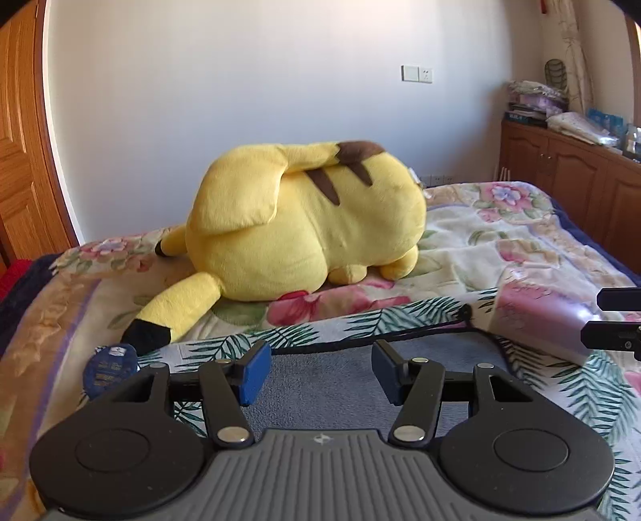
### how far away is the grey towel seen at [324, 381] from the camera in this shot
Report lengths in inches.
11.4 inches

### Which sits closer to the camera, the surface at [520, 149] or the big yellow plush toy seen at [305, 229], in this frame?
The big yellow plush toy seen at [305, 229]

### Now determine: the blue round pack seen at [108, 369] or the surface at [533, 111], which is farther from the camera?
The surface at [533, 111]

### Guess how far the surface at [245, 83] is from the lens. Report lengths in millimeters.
1119 millimeters

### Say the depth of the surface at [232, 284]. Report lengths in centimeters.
40.3 centimeters

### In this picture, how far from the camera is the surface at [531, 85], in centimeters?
105.8 centimeters

